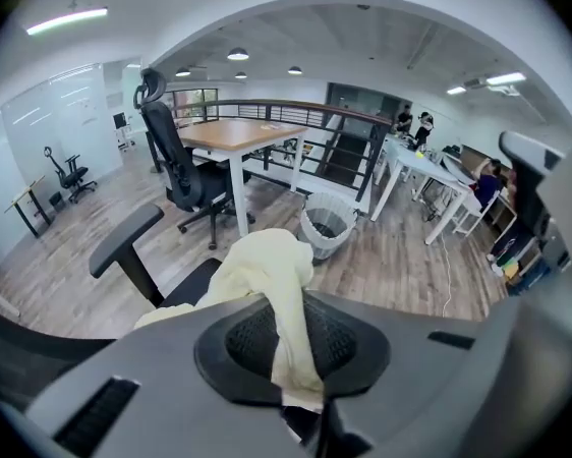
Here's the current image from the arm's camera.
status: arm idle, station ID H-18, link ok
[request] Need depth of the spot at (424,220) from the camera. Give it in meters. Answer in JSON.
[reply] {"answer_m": 1.7}
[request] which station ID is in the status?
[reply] The station ID is H-18.
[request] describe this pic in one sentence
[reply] A wide-angle gripper view of an office with a pale yellow cloth at the jaws, black chairs, tables, a waste basket and a few people off to the right.
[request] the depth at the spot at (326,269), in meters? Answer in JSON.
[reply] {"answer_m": 1.1}
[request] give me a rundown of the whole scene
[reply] It's a bright office with a wood-look floor, seen through a wide-angle lens with the gripper in the foreground on a pale yellow cloth. Black office chairs, a wood-topped table and a lined waste basket are in the middle, with a dark railing and stairs behind them. A few people are on the right near white desks, and there's a glass or glossy panel on the left.
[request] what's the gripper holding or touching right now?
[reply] A pale yellow cloth
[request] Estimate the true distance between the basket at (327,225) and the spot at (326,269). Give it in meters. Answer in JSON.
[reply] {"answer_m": 0.4}
